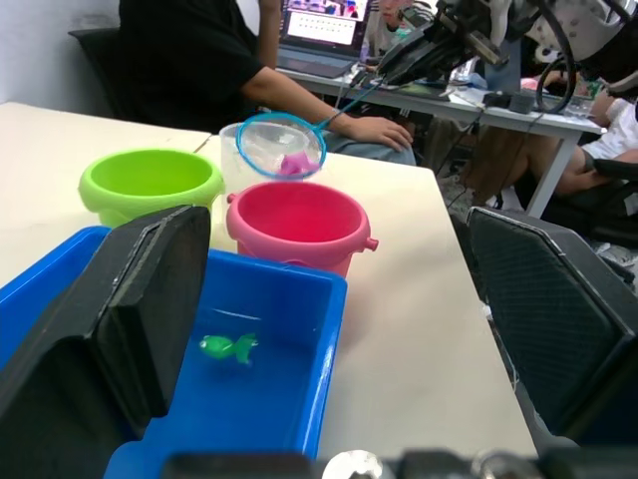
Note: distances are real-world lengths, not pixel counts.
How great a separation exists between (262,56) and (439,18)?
0.758 meters

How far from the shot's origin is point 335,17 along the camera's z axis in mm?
1312

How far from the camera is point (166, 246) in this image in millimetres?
68

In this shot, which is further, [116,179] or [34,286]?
[116,179]

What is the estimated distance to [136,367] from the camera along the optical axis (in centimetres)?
6.2

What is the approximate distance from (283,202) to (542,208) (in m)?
1.205

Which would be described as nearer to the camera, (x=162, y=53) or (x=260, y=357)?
(x=260, y=357)

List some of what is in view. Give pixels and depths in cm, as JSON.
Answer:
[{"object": "seated person", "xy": [240, 51], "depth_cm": 85.6}]

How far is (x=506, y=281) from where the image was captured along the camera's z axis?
81 mm

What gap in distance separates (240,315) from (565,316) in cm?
24.9

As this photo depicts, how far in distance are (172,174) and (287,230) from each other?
0.421 feet

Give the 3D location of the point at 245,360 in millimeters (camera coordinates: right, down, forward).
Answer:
(-48, 89, 273)

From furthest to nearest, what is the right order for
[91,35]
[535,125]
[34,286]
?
[535,125] → [91,35] → [34,286]

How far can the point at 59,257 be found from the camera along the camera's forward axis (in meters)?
0.257

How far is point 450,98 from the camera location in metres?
1.192

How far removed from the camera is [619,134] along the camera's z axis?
1.278m

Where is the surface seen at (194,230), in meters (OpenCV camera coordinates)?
(-0.026, -0.001, 0.085)

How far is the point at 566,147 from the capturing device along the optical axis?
3.819 feet
